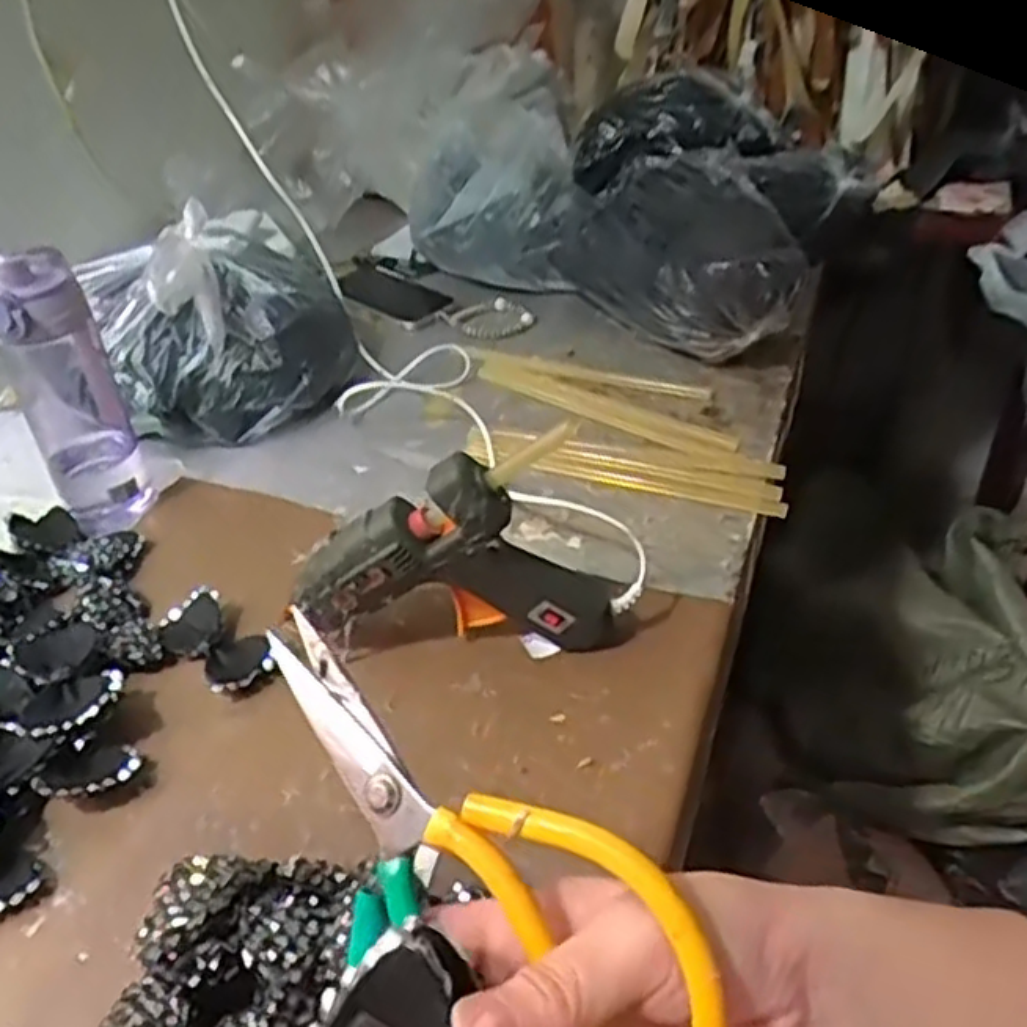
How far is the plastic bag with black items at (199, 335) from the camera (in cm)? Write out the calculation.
Endpoints: (188, 199), (298, 420)
Real size ≈ 23.2 cm
Size in pixels = √((298 - 188)² + (420 - 199)²) = 247 px
Focal length ≈ 920 px
Depth = focal length × real size / size in pixels = 920 × 23.2 / 247 = 86.4 cm
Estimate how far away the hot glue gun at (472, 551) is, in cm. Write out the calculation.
Endpoints: (293, 589), (611, 587)
Real size ≈ 19.6 cm
Size in pixels = √((611 - 293)² + (589 - 587)²) = 318 px
Depth = focal length × real size / size in pixels = 920 × 19.6 / 318 = 56.7 cm
